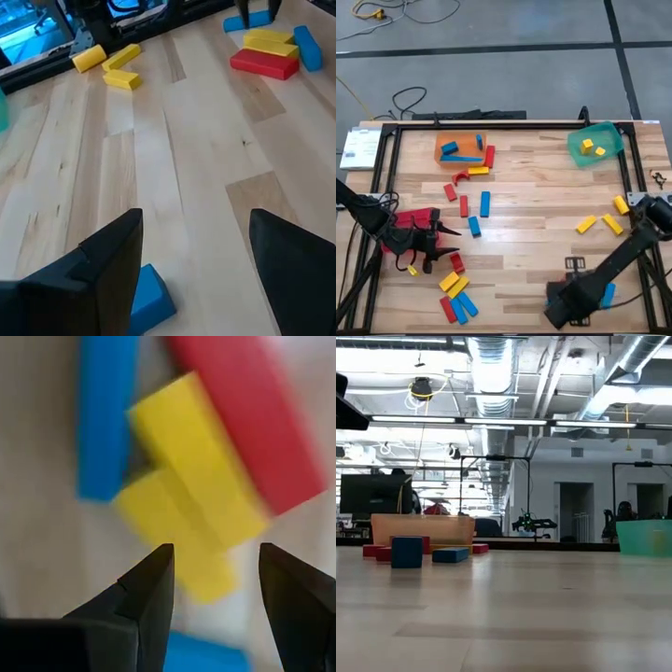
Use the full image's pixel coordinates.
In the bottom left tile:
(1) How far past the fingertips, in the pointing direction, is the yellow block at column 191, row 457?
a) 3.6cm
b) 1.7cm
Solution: b) 1.7cm
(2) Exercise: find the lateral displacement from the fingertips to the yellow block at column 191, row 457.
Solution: 0.8cm to the left
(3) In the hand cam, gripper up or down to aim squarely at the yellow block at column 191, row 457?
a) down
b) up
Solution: b) up
